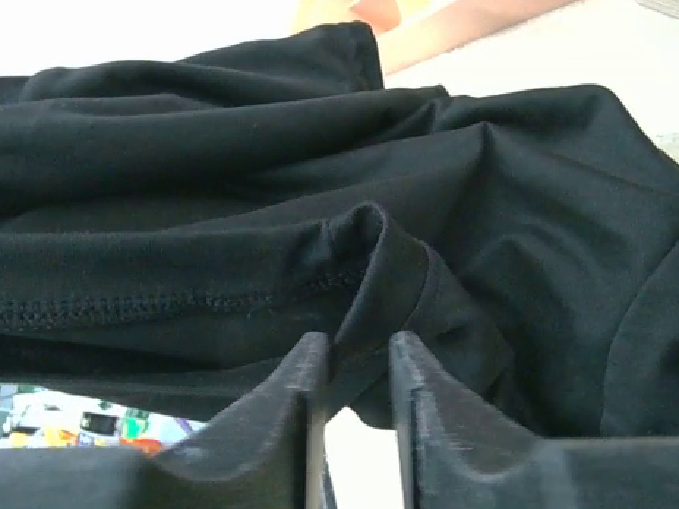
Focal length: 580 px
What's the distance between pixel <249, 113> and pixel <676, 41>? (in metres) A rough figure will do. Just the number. 0.19
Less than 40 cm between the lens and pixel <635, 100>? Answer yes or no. yes
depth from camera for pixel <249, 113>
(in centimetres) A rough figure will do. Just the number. 20
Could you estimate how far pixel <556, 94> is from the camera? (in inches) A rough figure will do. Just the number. 9
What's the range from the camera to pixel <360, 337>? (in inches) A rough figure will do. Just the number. 6
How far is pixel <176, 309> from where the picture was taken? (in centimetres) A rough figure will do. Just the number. 16
